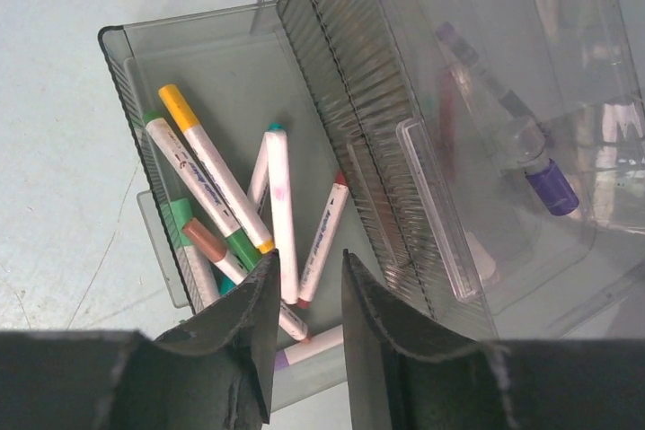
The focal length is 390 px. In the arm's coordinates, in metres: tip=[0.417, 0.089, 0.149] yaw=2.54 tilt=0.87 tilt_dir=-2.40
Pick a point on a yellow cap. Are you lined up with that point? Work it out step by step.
Yellow cap: pixel (170, 94)
Going straight down, the gripper lands at: (269, 232)
Offset right in the picture: about -0.061 m
Offset up in the picture: about 0.087 m
Picture right, in the arm's axes = (cos(yaw), sin(yaw)) = (cos(2.54), sin(2.54)) = (-0.824, 0.566)
Picture up, in the arm's axes = (-sin(yaw), cos(yaw)) = (-0.566, -0.824)
Move = offset right * picture right + offset up * picture up = -0.061 * (-0.824, 0.566) + 0.087 * (-0.566, -0.824) = (0.001, -0.106) m
New position = tip + move = (0.417, 0.089) + (0.001, -0.106) = (0.418, -0.017) m
Distance to move = sqrt(0.001^2 + (-0.106)^2) = 0.106 m
Lined up (within 0.02 m)? 0.106 >= 0.02, so no
